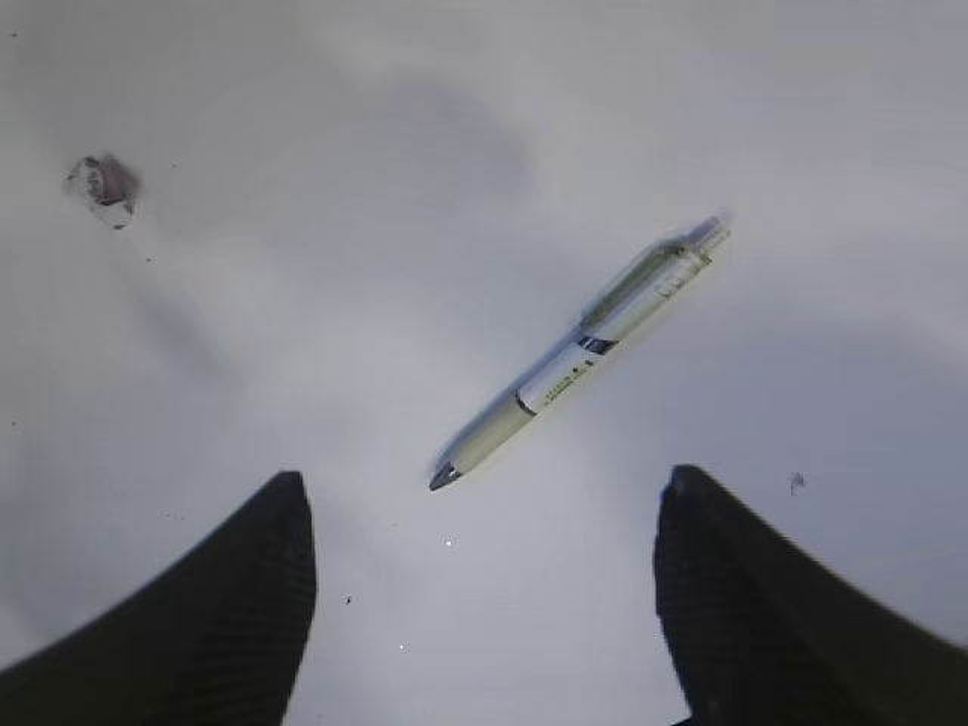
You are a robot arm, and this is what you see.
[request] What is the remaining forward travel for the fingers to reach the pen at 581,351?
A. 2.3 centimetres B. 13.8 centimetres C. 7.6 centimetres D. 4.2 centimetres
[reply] B
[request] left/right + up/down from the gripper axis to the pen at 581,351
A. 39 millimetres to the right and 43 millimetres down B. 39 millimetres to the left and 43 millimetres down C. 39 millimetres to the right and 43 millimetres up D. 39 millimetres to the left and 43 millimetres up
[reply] A
